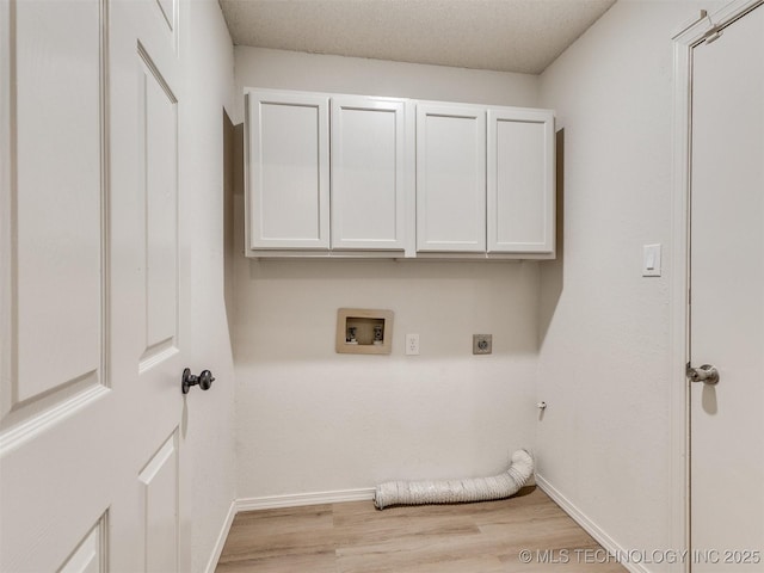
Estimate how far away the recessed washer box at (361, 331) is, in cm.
212.7
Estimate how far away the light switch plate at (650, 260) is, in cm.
149.0
